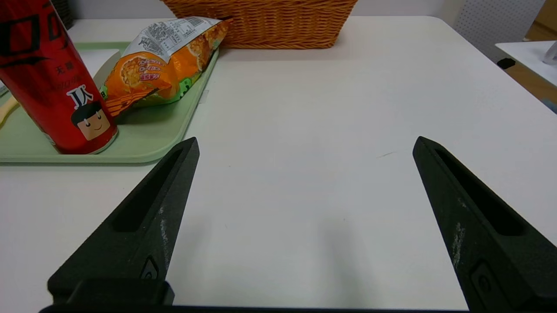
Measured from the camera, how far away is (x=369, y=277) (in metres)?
0.178

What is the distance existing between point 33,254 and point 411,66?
449 millimetres

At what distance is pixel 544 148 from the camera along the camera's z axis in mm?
266

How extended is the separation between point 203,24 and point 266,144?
202 mm

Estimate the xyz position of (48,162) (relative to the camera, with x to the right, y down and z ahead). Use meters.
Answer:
(-0.212, 0.002, 0.256)

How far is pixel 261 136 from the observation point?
0.281 m

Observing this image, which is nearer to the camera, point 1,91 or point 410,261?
point 410,261

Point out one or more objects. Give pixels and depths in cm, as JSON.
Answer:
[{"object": "can", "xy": [52, 82], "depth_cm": 21.5}]

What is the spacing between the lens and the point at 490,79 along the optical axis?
36.9cm

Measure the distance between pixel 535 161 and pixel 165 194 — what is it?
31.3 cm

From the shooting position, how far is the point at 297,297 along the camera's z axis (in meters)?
0.169

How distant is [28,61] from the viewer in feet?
0.658

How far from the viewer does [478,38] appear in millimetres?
1181

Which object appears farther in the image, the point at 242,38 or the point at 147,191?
the point at 242,38

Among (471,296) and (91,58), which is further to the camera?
(91,58)

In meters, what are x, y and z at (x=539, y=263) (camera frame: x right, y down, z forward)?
(0.062, 0.025, 0.068)

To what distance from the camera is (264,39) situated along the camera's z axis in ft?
1.417

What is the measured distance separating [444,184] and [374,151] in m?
0.168
